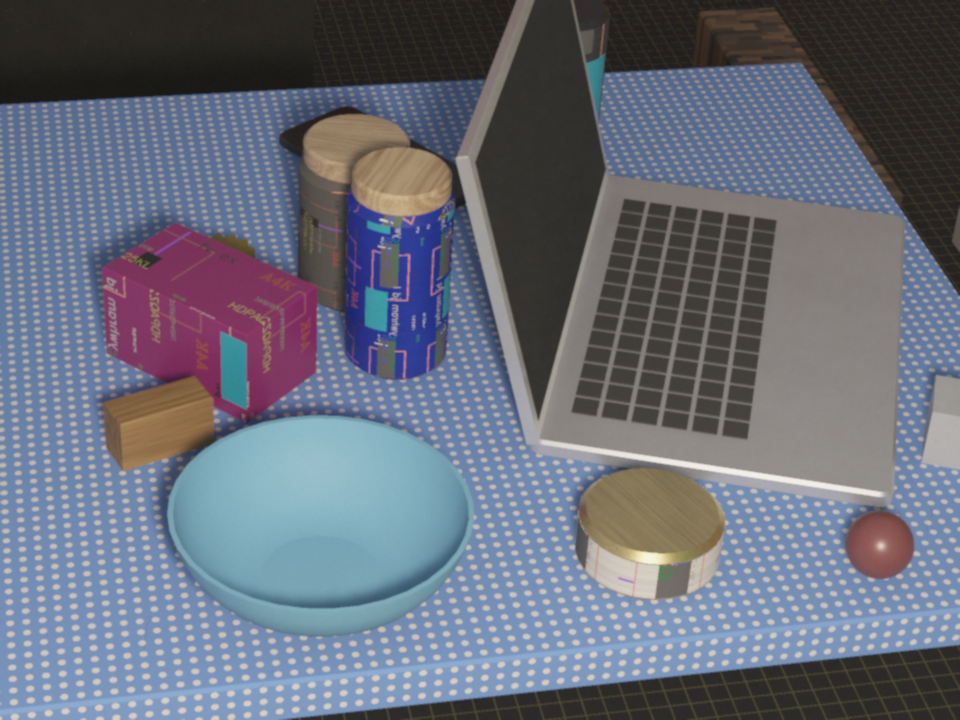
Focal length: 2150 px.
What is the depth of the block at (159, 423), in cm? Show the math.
Physical size ≈ 6.7 cm
Opposite edges: (106, 439), (213, 407)
Apparent size = √((213 - 106)² + (439 - 407)²) = 112 px
Distance from the camera = focal length · physical size / apparent size = 2150 · 6.7 / 112 = 128.6 cm
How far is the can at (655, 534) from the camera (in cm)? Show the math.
Physical size ≈ 8.3 cm
Opposite edges: (577, 522), (721, 545)
Apparent size = √((721 - 577)² + (545 - 522)²) = 146 px
Distance from the camera = focal length · physical size / apparent size = 2150 · 8.3 / 146 = 122.2 cm
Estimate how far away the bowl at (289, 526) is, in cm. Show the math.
Physical size ≈ 16.7 cm
Opposite edges: (169, 526), (472, 526)
Apparent size = 472 - 169 = 303 px
Distance from the camera = focal length · physical size / apparent size = 2150 · 16.7 / 303 = 118.5 cm
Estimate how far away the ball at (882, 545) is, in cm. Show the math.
Physical size ≈ 3.9 cm
Opposite edges: (845, 545), (914, 545)
Apparent size = 914 - 845 = 69 px
Distance from the camera = focal length · physical size / apparent size = 2150 · 3.9 / 69 = 121.5 cm
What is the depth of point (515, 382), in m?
1.302
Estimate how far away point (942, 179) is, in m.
3.420
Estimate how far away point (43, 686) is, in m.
1.148
